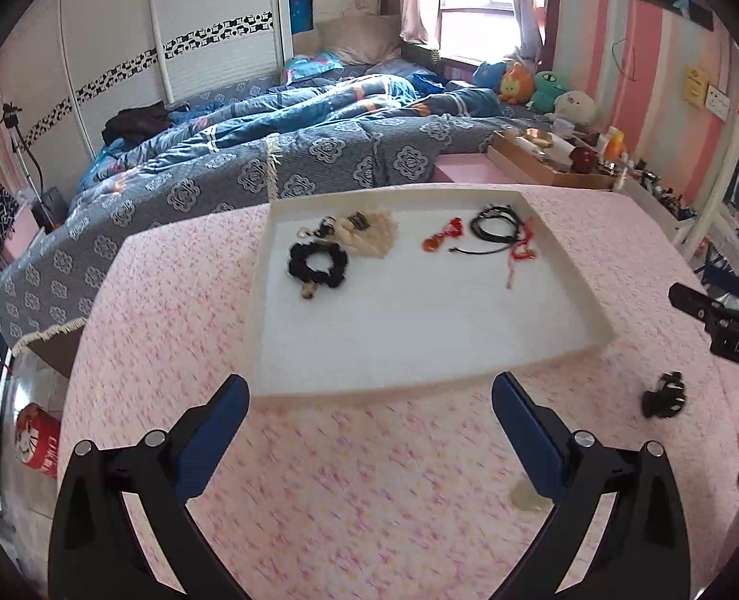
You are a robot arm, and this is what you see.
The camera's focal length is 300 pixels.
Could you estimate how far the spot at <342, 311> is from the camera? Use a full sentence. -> The distance between the lens and the spot at <342, 311> is 27.1 cm.
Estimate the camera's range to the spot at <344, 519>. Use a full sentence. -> The spot at <344, 519> lies at roughly 16.3 cm from the camera.
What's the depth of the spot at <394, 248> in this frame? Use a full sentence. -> Along the camera's viewing axis, the spot at <394, 248> is 32.2 cm out.
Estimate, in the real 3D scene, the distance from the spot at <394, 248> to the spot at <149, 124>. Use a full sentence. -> Measured point to point, the spot at <394, 248> and the spot at <149, 124> are 207.5 cm apart.
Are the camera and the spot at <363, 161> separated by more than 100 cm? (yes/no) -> No.
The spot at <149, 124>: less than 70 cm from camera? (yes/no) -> No.
